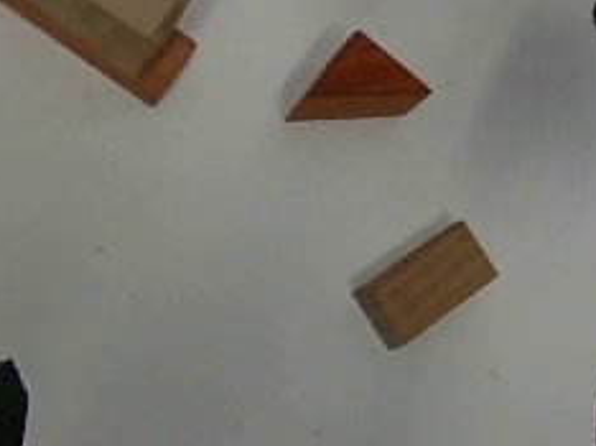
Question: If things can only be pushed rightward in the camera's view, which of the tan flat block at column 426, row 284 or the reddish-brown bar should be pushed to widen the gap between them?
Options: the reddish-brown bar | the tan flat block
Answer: the tan flat block

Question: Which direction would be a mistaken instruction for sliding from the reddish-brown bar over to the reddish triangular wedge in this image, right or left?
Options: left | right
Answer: left

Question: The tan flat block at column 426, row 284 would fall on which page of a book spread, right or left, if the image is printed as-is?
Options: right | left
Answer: right

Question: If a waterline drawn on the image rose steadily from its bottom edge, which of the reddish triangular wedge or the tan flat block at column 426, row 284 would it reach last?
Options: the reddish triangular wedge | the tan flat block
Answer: the reddish triangular wedge

